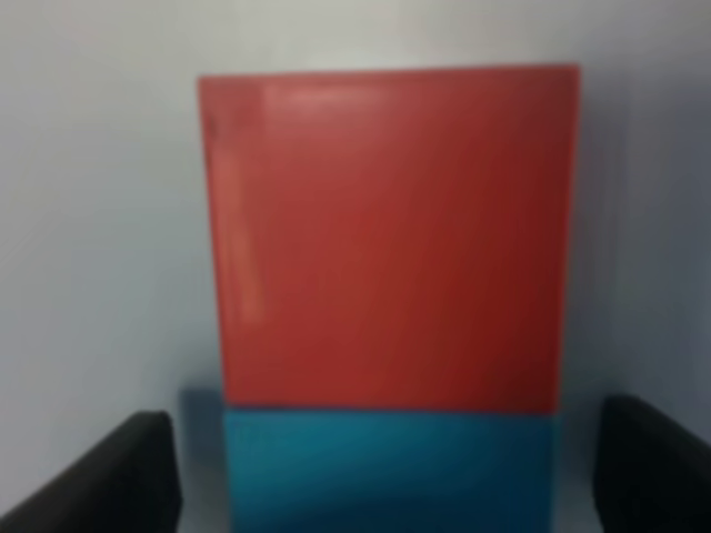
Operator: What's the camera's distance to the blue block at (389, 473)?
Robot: About 9.6 cm.
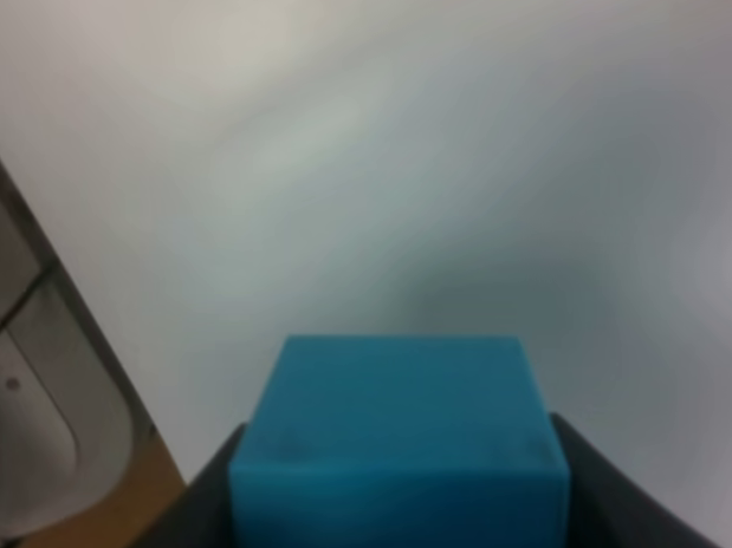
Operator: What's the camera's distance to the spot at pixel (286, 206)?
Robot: About 20.4 cm.
